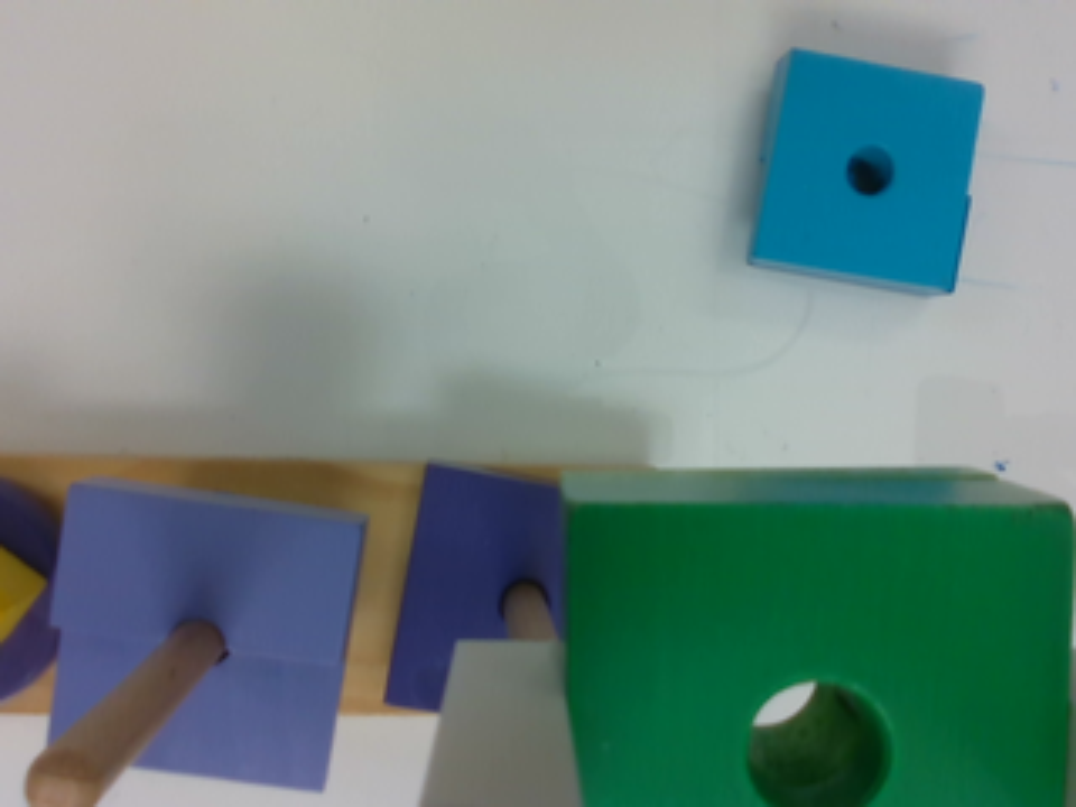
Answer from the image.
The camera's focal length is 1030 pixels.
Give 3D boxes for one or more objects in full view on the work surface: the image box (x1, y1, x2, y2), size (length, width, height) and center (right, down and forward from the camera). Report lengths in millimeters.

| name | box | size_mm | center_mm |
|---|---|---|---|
| blue wooden block | [750, 50, 985, 293] | [73, 71, 26] | [111, -78, 362] |

